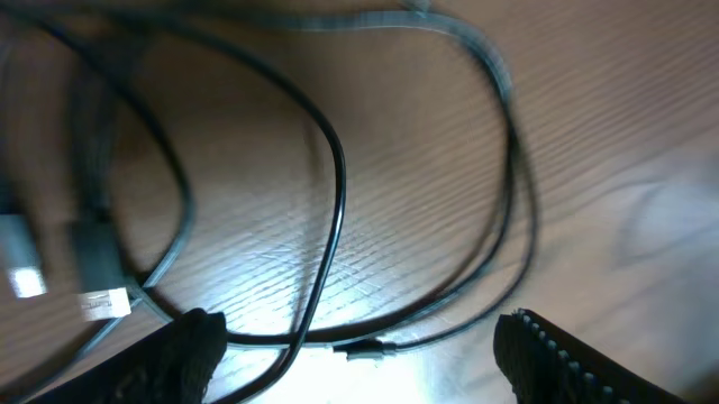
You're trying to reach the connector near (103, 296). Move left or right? Easy: left.
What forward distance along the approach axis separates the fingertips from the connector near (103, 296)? About 3.7cm along the axis.
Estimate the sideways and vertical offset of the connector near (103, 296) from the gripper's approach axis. You'd move 9.8cm left and 2.1cm down.
